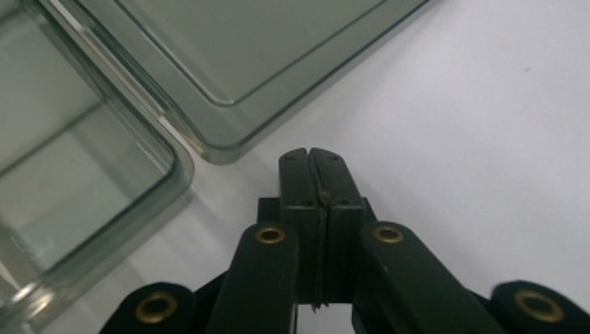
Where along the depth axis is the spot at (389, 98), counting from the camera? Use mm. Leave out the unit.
135
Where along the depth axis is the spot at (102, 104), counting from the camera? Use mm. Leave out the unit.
115
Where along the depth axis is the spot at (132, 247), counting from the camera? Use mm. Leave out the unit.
106
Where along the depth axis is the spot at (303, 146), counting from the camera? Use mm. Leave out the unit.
124
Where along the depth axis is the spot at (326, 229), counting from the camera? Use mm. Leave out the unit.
80
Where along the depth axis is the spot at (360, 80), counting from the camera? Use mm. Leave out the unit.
135
